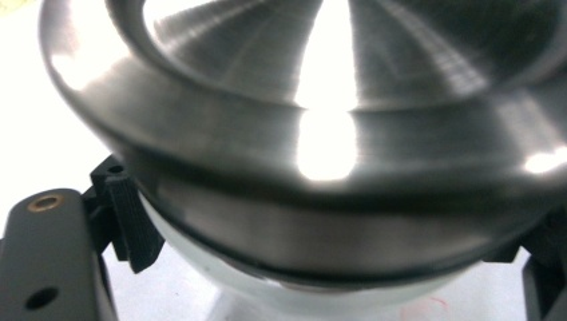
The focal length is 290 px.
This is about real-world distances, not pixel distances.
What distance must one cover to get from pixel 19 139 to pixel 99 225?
0.607ft

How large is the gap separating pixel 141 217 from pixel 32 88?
0.725 feet

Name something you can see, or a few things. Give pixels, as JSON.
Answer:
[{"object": "steel dome", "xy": [321, 134]}]

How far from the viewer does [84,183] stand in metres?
0.184

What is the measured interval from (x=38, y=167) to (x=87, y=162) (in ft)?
0.098

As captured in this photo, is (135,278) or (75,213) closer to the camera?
(75,213)

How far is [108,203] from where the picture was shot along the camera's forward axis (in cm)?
7.7

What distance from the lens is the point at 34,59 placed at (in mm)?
237

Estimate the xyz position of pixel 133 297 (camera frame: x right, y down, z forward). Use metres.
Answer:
(-0.079, 0.072, 0.152)

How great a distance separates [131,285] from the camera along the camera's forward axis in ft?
0.507

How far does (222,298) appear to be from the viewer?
0.154 metres

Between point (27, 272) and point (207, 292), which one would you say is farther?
point (207, 292)

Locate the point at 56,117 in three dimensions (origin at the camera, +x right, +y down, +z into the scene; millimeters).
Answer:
(-165, -32, 209)

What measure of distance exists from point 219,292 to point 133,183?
10.2 cm

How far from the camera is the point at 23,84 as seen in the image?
0.731 feet

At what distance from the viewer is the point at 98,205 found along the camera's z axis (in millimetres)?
77

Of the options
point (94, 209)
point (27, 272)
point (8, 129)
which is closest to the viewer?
point (27, 272)

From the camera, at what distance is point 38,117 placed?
20.8 centimetres
